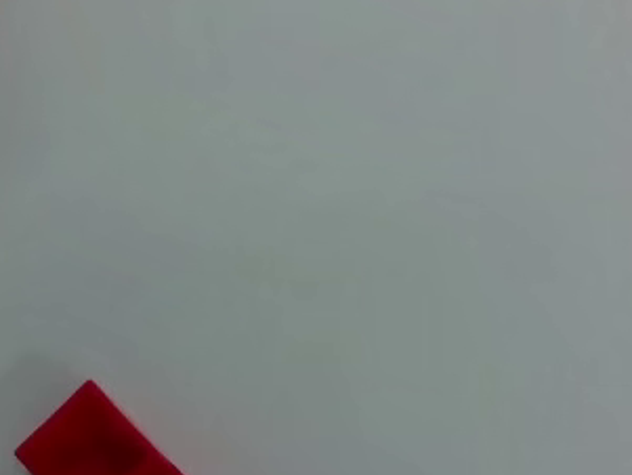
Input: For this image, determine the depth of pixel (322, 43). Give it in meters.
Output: 0.192 m
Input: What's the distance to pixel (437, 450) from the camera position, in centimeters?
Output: 18.5 cm
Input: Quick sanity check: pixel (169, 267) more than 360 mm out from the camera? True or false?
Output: false
